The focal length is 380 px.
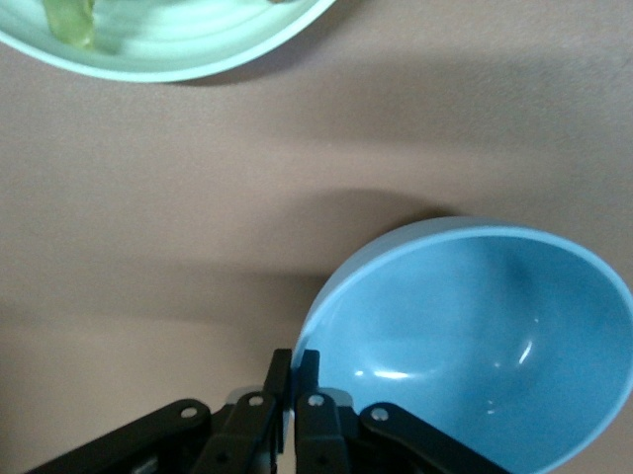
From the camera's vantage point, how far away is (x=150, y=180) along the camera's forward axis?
178mm

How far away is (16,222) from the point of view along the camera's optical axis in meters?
0.191

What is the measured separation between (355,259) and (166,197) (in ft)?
0.324

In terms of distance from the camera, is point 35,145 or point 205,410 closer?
point 205,410

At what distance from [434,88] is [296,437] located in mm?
138

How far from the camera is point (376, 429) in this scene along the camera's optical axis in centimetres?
10.4

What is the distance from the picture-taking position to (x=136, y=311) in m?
0.209

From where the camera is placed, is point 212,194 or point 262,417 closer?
point 262,417

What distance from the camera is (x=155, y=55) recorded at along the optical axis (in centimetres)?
14.2

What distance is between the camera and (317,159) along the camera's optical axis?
17.0 centimetres

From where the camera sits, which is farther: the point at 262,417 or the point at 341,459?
the point at 262,417

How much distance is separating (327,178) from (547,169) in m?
0.096

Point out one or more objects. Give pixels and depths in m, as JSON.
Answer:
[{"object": "bowl", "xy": [475, 337], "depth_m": 0.185}]

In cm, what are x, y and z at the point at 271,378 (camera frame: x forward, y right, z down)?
(13.5, -1.7, 4.9)

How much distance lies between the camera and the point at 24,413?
0.247 m

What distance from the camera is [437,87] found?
0.156 m

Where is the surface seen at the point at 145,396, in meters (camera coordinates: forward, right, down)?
(0.235, -0.107, 0.096)

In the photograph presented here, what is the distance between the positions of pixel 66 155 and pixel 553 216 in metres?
0.226
